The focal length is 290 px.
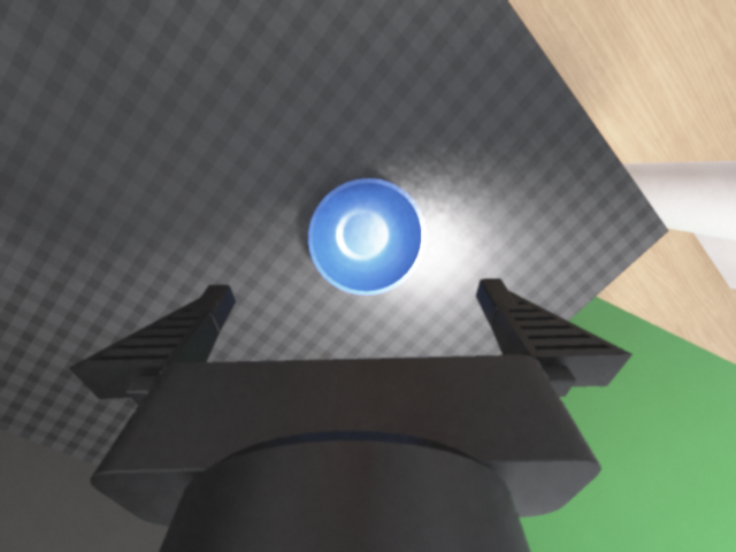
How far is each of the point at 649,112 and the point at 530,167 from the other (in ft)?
3.933

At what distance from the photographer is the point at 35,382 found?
0.271m

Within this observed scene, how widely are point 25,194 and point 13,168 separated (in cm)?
1.9

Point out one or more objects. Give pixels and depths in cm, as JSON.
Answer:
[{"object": "bowl", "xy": [367, 236], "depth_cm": 25.2}]

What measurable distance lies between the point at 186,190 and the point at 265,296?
4.14 inches

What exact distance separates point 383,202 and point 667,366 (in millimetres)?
617

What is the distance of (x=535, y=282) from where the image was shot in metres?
0.289

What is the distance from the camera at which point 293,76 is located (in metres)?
0.210

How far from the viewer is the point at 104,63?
0.644 ft

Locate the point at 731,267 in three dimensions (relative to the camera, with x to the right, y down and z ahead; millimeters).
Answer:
(1465, -35, 1169)

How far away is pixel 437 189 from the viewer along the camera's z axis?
24.8 centimetres

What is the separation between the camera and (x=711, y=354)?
1.554 feet

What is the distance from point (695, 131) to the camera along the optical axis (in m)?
1.030

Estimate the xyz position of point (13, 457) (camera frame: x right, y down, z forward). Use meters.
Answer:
(-0.589, 0.301, 0.482)

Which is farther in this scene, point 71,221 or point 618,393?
point 618,393

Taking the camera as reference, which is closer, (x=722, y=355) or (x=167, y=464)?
(x=167, y=464)

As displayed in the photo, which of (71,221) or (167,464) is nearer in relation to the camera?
(167,464)

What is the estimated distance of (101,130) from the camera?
0.686 feet
